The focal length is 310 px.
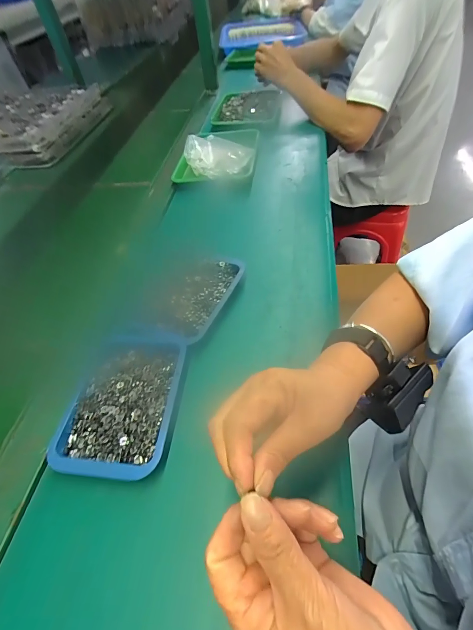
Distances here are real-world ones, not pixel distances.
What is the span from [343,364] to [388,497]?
0.215 meters

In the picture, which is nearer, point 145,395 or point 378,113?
point 145,395

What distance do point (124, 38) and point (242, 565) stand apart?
82.64 inches

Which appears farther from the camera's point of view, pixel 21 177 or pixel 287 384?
pixel 21 177

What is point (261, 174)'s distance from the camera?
0.621 meters

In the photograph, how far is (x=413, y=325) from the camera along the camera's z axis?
0.306 m

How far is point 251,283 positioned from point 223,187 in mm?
262

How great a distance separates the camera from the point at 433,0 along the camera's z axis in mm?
634

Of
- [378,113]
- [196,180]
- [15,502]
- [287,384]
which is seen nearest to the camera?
[287,384]

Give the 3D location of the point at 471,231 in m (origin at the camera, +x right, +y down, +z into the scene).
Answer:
(0.201, -0.072, 0.266)

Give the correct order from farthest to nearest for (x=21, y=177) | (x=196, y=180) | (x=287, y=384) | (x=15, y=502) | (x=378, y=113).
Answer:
(x=21, y=177) → (x=378, y=113) → (x=196, y=180) → (x=15, y=502) → (x=287, y=384)

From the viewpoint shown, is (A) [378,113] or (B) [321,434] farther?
(A) [378,113]

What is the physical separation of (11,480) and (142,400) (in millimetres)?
144

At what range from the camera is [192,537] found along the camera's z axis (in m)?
0.362

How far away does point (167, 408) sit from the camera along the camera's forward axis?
32.8 cm

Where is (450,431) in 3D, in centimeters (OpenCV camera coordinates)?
(17.1, 9.3, 24.9)

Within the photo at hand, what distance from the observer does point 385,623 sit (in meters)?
0.164

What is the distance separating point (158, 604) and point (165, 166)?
29.80 inches

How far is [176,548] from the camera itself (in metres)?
0.352

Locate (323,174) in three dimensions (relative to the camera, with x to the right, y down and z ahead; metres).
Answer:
(0.181, -0.291, 0.644)

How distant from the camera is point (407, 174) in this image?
917 millimetres

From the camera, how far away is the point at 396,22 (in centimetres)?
64.0

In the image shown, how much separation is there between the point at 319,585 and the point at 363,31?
1.186m
